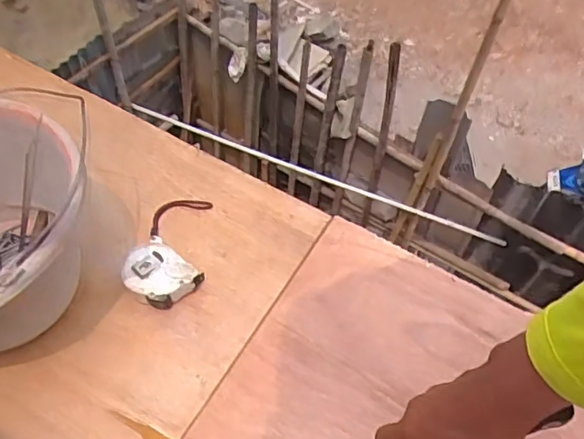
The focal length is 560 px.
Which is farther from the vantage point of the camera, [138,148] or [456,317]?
[138,148]

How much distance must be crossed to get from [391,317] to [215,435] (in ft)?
0.736

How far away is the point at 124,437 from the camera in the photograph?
54.0 centimetres

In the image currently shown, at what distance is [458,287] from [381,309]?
0.295 ft

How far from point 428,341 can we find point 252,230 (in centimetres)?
23.9

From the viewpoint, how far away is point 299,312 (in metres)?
0.624

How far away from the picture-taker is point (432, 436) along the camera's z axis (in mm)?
404

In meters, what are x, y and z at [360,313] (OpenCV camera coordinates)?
(0.076, 0.105, 0.626)

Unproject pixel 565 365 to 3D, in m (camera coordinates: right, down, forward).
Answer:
(0.164, 0.087, 0.336)

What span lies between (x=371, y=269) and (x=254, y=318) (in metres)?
0.146

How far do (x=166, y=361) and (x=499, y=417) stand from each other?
1.131 ft

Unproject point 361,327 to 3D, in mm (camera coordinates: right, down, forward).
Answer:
(77, 118, 617)

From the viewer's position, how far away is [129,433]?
540 mm

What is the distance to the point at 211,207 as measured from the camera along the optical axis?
68.7 cm

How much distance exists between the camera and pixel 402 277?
0.645 m

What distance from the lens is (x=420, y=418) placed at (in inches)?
16.65

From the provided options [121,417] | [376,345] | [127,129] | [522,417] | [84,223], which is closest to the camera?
[522,417]

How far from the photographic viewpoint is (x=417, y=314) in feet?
2.042

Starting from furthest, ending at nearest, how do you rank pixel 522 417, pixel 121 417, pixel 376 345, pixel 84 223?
pixel 84 223 → pixel 376 345 → pixel 121 417 → pixel 522 417

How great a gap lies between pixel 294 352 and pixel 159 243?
0.190 metres

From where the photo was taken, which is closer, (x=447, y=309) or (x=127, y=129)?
(x=447, y=309)

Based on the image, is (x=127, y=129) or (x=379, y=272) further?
(x=127, y=129)

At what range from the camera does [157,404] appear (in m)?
0.562
